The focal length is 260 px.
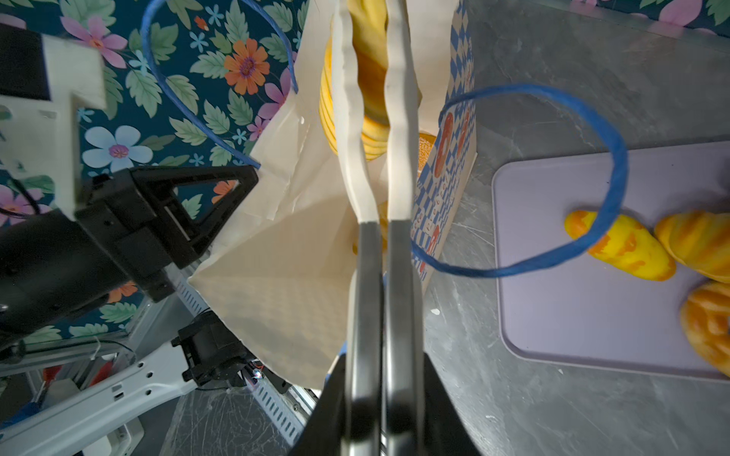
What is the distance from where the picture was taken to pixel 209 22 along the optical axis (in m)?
0.455

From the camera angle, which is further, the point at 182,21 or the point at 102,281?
the point at 182,21

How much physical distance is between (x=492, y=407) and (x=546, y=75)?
49.1 cm

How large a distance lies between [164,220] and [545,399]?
0.465 m

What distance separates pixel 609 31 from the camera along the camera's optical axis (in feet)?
1.334

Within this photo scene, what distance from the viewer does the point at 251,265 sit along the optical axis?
0.815 ft

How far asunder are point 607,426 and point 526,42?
1.805ft

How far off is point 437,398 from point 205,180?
207 mm

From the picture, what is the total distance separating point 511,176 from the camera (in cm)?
40.7

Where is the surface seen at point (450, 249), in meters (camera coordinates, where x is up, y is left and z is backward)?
(-0.045, -0.112, -0.417)

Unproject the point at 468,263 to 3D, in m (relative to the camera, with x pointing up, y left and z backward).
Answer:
(-0.063, -0.137, -0.406)

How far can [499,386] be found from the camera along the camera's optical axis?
14.32 inches

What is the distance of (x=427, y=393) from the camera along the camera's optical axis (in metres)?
0.068

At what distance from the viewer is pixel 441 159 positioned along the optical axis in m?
0.201

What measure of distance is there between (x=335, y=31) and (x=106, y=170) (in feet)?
1.891

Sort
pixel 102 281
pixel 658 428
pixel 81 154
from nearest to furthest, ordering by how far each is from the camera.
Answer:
pixel 102 281 < pixel 658 428 < pixel 81 154

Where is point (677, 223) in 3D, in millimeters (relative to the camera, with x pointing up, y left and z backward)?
(-4, -359, -310)

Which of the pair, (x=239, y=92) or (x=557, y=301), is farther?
(x=239, y=92)

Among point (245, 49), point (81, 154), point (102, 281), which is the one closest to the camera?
point (102, 281)

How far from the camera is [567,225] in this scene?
353mm

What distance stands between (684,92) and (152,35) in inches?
31.75

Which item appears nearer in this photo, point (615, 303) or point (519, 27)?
point (615, 303)

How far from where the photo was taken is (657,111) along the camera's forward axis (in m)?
0.367
